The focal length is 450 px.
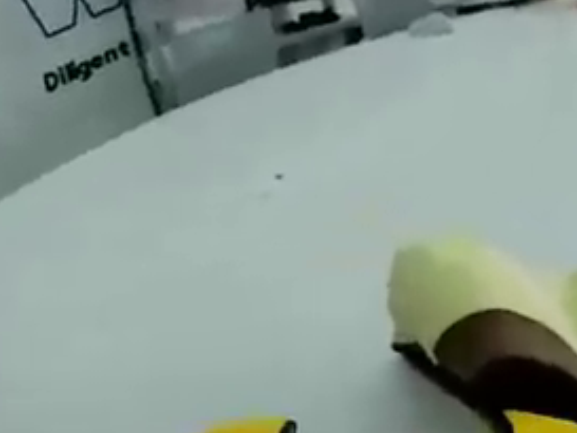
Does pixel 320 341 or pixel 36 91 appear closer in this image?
pixel 320 341

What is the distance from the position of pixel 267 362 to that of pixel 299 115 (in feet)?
1.487

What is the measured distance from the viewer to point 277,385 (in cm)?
21.9

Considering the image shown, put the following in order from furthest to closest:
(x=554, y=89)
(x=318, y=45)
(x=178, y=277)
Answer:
(x=318, y=45), (x=554, y=89), (x=178, y=277)

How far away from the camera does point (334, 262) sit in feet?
0.968

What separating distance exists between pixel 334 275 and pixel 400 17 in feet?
6.591

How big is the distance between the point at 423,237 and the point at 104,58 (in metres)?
2.474

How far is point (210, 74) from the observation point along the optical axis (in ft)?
6.136

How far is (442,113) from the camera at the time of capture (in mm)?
485

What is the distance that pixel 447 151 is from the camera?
39.3 cm

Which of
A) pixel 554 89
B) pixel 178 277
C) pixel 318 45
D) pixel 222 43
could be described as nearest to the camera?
pixel 178 277

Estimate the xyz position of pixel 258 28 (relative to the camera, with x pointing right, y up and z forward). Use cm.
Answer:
(-16.2, 82.7, 187.9)

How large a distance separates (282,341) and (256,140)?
370mm

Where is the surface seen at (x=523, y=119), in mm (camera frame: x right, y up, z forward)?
(241, 104, 415)

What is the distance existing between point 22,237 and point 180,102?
4.624 feet

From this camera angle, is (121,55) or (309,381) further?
(121,55)

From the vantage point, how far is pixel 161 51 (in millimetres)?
1829

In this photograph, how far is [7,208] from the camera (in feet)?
2.449

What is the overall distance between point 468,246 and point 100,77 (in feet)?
8.416

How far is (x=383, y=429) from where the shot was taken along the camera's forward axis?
0.176 meters

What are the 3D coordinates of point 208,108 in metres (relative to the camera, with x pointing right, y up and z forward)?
(-0.161, 0.206, 0.849)

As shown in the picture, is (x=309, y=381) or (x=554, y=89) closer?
(x=309, y=381)

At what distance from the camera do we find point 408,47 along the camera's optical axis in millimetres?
895
